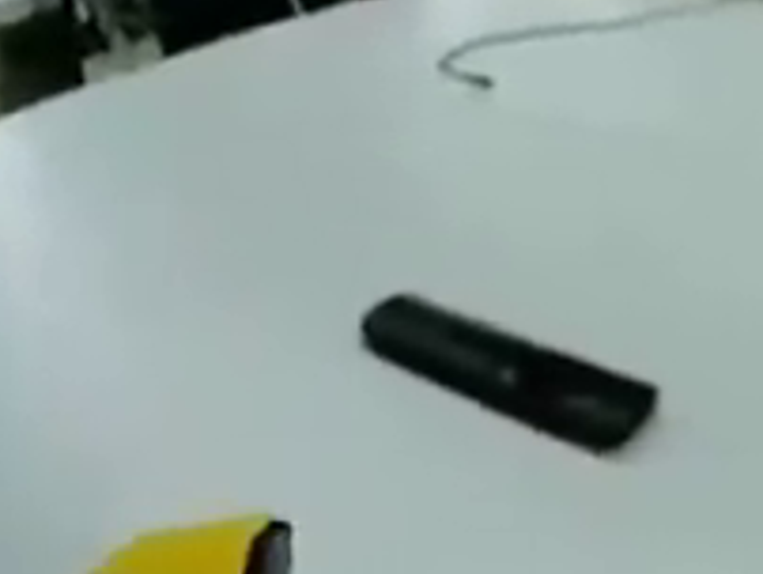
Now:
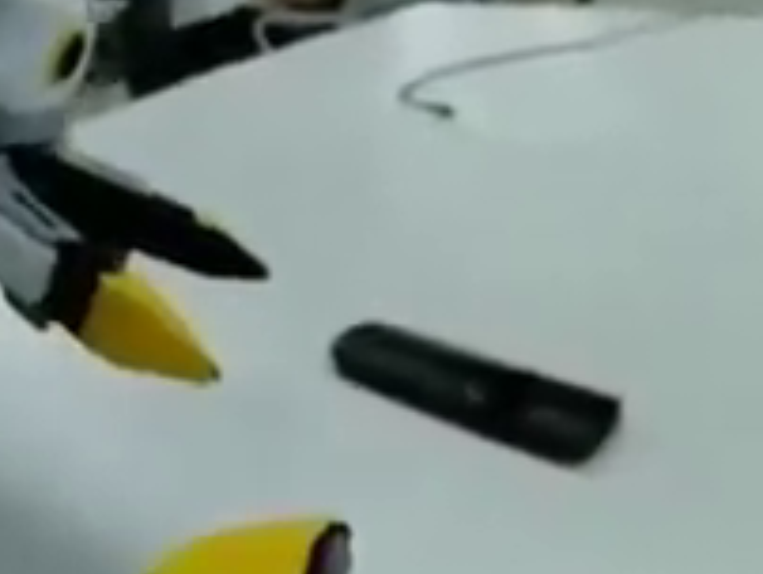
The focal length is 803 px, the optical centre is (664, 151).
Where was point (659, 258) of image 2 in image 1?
[697, 245]
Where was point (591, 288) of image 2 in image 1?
[627, 272]
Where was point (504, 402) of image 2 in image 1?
[538, 385]
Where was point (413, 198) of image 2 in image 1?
[448, 169]
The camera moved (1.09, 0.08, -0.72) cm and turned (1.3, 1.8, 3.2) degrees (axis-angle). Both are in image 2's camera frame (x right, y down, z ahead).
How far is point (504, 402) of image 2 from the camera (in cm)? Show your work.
In image 1: (538, 385)
Lens distortion: too large to triangulate
Depth ≈ 33.0 cm
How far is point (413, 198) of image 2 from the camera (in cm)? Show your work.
In image 1: (448, 169)
Lens distortion: too large to triangulate
Depth ≈ 57.3 cm
